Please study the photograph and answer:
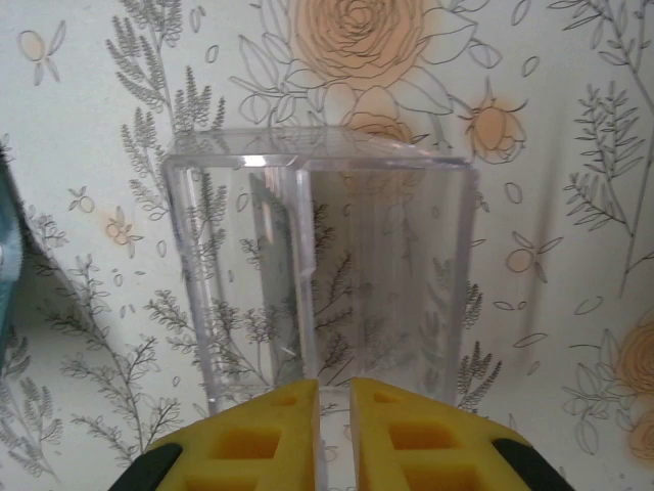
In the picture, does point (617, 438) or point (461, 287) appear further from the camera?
point (617, 438)

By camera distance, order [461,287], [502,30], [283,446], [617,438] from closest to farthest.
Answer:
[283,446] → [502,30] → [461,287] → [617,438]

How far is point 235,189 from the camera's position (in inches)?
5.48

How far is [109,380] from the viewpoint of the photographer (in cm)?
17.2

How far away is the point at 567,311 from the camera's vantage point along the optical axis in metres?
0.151

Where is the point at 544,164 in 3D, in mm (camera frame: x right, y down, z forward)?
(71, -27, 132)

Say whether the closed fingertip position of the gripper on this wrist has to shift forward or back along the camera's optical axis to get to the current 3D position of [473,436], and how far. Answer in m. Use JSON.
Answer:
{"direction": "back", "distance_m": 0.029}

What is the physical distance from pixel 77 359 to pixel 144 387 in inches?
1.20

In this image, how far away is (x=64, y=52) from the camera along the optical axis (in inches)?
4.96

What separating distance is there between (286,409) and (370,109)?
0.094m

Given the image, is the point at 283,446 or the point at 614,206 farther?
the point at 614,206

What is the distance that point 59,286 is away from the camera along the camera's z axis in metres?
0.157

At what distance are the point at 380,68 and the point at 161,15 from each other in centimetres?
6.9

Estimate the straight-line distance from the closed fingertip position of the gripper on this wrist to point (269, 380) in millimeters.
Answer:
82

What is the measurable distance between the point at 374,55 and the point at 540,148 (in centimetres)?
6.2

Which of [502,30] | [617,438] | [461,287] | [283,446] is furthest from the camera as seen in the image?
[617,438]

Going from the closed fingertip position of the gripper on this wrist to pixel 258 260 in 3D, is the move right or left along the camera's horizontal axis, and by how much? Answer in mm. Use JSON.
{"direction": "left", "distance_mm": 28}

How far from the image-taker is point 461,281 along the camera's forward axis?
147 millimetres

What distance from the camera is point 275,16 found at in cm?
12.0

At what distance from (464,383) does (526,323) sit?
0.035 m

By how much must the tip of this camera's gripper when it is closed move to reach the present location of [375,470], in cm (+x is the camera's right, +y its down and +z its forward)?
(0.5, -0.4, -3.7)

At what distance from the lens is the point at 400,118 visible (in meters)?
0.129

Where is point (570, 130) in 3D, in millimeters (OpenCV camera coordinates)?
(78, -37, 128)

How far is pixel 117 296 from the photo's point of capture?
157mm

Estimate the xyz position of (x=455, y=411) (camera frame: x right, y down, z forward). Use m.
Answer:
(0.023, 0.030, 0.073)

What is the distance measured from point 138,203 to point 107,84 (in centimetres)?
4.0

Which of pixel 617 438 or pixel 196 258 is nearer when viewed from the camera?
pixel 196 258
